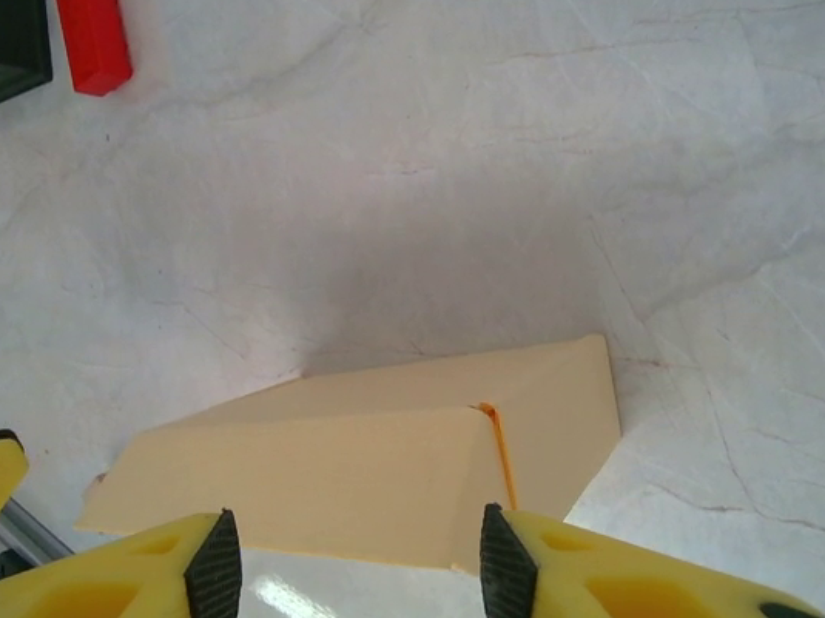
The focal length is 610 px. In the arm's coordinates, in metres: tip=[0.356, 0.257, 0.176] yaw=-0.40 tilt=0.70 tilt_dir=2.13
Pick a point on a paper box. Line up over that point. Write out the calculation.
Paper box: at (378, 466)
Spot straight below the gripper: (519, 434)
Offset right in the picture ≈ -0.029 m
Offset up in the picture ≈ -0.007 m
Picture right, in the arm's axes = (cos(yaw), sin(yaw)) = (cos(-0.40), sin(-0.40)) = (0.921, -0.389)
Picture up, in the arm's axes = (-sin(yaw), cos(yaw)) = (0.389, 0.921)
Move = offset right × picture right + offset up × picture up = -0.029 × (0.921, -0.389) + (-0.007) × (0.389, 0.921) = (-0.029, 0.005) m
New position = tip + move = (0.356, 0.257) + (-0.029, 0.005) = (0.327, 0.262) m
Length of the move = √((-0.029)² + 0.005²) = 0.029 m
Already lined up (within 0.02 m)? 0.029 ≥ 0.02, so no
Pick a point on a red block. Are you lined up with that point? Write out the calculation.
Red block: at (87, 0)
Spot straight below the gripper: (519, 434)
Offset right in the picture ≈ -0.284 m
Offset up in the picture ≈ 0.202 m
Picture right, in the arm's axes = (cos(yaw), sin(yaw)) = (cos(-0.40), sin(-0.40)) = (0.921, -0.389)
Picture up, in the arm's axes = (-sin(yaw), cos(yaw)) = (0.389, 0.921)
Move = offset right × picture right + offset up × picture up = -0.284 × (0.921, -0.389) + 0.202 × (0.389, 0.921) = (-0.183, 0.297) m
New position = tip + move = (0.356, 0.257) + (-0.183, 0.297) = (0.173, 0.554) m
Length of the move = √((-0.183)² + 0.297²) = 0.349 m
Lined up (within 0.02 m)? 0.349 ≥ 0.02, so no
